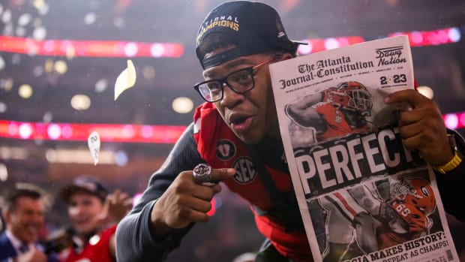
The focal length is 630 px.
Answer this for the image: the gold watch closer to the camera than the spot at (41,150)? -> Yes.
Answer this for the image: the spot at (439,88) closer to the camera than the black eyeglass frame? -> No.
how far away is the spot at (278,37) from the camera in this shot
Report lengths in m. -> About 1.17 metres.
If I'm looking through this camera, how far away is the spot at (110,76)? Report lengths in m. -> About 1.28 metres.
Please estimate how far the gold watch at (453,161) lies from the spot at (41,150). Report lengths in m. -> About 0.81 metres.
